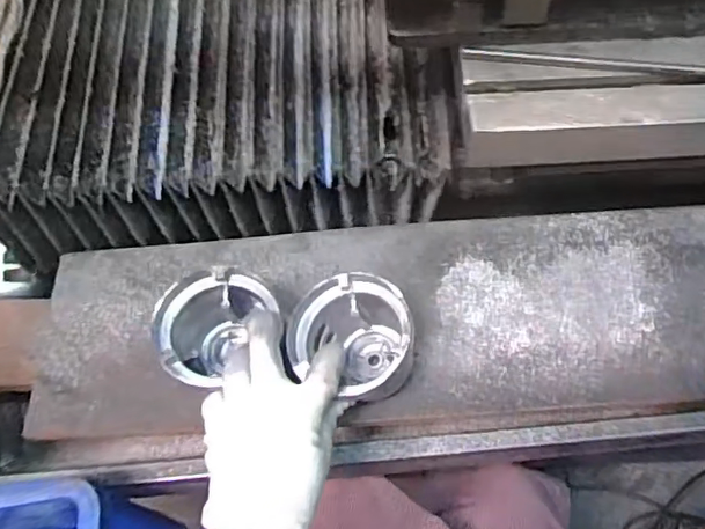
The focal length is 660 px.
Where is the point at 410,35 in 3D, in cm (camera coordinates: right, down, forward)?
(4.5, -17.5, 49.3)

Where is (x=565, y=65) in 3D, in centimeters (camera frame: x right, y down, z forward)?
(16.1, -15.1, 47.7)

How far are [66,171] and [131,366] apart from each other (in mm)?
167

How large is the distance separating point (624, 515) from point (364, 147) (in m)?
0.878

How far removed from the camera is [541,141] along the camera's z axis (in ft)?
1.570

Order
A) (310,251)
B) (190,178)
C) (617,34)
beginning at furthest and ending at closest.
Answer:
(310,251)
(190,178)
(617,34)

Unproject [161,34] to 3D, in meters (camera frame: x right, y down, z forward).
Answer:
(-0.171, -0.210, 0.616)

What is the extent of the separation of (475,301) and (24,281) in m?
0.428

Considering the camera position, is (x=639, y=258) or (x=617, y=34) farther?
(x=639, y=258)

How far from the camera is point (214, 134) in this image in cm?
56.5

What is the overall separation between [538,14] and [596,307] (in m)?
0.255

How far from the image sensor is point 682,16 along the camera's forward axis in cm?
46.5

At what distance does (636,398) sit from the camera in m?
0.529

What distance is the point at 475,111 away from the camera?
46.5cm

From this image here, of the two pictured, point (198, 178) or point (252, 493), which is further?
point (198, 178)

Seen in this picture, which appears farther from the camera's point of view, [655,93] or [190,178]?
[190,178]

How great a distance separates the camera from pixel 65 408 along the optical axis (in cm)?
55.2

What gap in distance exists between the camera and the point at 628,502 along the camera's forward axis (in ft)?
3.620

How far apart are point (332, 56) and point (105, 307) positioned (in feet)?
0.974

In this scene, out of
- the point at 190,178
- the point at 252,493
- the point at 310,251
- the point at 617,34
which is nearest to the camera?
the point at 252,493

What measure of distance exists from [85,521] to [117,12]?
1.425ft

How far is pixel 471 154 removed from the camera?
483mm

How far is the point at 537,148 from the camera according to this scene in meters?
0.482
